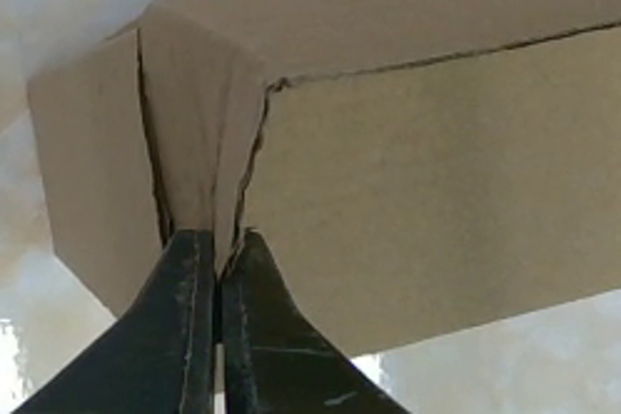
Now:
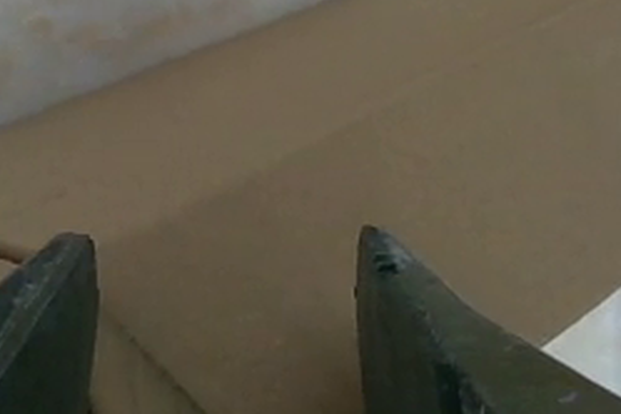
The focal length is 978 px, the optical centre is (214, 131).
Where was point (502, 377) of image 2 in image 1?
on the gripper
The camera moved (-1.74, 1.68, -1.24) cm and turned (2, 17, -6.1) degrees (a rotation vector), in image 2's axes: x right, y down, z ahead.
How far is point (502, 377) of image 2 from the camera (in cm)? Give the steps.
Same point in image 1: it moves with the camera, so can't triangulate
Depth ~ 8.9 cm
